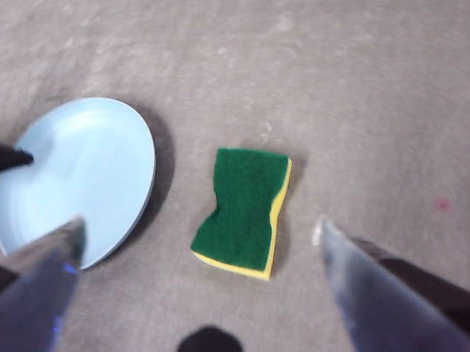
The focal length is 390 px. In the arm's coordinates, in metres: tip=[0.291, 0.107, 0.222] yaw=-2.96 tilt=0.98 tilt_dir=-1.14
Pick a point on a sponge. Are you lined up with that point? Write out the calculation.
Sponge: pixel (242, 210)
Going straight down, the gripper lands at: (296, 324)
Error right in the image ≈ -0.028 m
Error up in the image ≈ 0.082 m
Image right, in the arm's axes = (cos(yaw), sin(yaw)) = (cos(-2.96), sin(-2.96)) = (-0.984, -0.181)
Image up, in the arm's axes = (-sin(yaw), cos(yaw)) = (0.181, -0.984)
Move = error right * image right + error up * image up = -0.028 * (-0.984, -0.181) + 0.082 * (0.181, -0.984) = (0.042, -0.076) m
Goal = tip + move = (0.291, 0.107) + (0.042, -0.076) = (0.333, 0.031) m
Length of the move = sqrt(0.042^2 + (-0.076)^2) = 0.087 m
Lined up (within 0.02 m)? 0.087 >= 0.02, so no
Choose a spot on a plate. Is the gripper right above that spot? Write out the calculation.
Plate: pixel (85, 174)
Going straight down, the gripper lands at: (296, 324)
Error right in the image ≈ -0.213 m
Error up in the image ≈ 0.164 m
Image right, in the arm's axes = (cos(yaw), sin(yaw)) = (cos(-2.96), sin(-2.96)) = (-0.984, -0.181)
Image up, in the arm's axes = (-sin(yaw), cos(yaw)) = (0.181, -0.984)
Move = error right * image right + error up * image up = -0.213 * (-0.984, -0.181) + 0.164 * (0.181, -0.984) = (0.239, -0.123) m
Goal = tip + move = (0.291, 0.107) + (0.239, -0.123) = (0.530, -0.016) m
Length of the move = sqrt(0.239^2 + (-0.123)^2) = 0.269 m
Lined up (within 0.02 m)? 0.269 >= 0.02, so no
